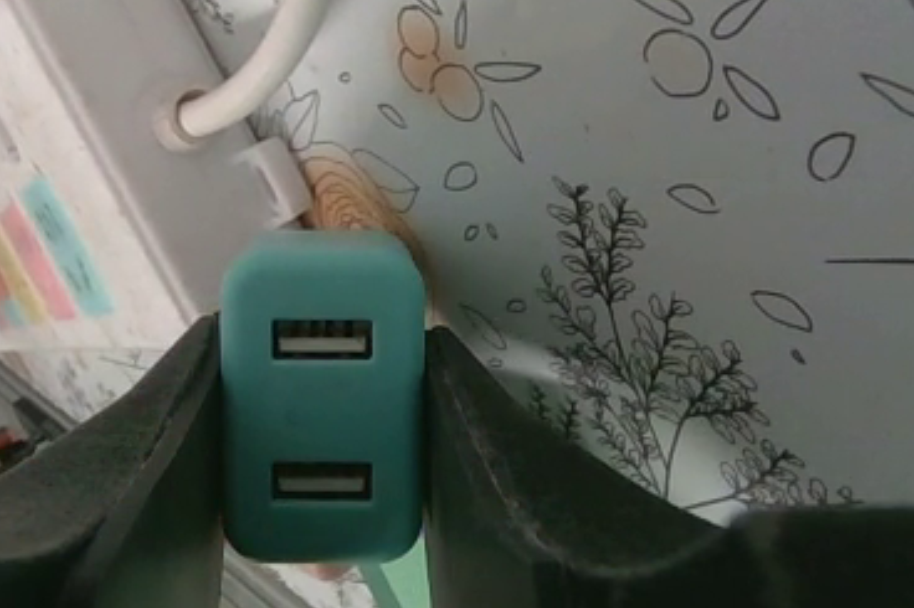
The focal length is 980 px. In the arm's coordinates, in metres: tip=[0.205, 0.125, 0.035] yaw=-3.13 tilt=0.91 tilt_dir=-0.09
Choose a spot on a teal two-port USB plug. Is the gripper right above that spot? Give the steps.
Teal two-port USB plug: pixel (321, 433)
Going straight down, the gripper lands at: (438, 274)
Error right in the picture ≈ 0.019 m, ignoring height (the point only appears left of the landing spot because of the viewpoint)
Error up in the picture ≈ 0.015 m, ignoring height (the point only appears below the landing spot because of the viewpoint)
Picture right, in the arm's axes = (cos(yaw), sin(yaw)) = (cos(-3.13), sin(-3.13)) = (-1.000, -0.012)
Picture up, in the arm's axes = (-sin(yaw), cos(yaw)) = (0.012, -1.000)
Move = error right × picture right + error up × picture up = 0.019 × (-1.000, -0.012) + 0.015 × (0.012, -1.000) = (-0.019, -0.015) m
Goal = tip + move = (0.205, 0.125) + (-0.019, -0.015) = (0.186, 0.110) m
Distance to move = √((-0.019)² + (-0.015)²) = 0.024 m
Lined up (within 0.02 m)? 0.024 ≥ 0.02, so no
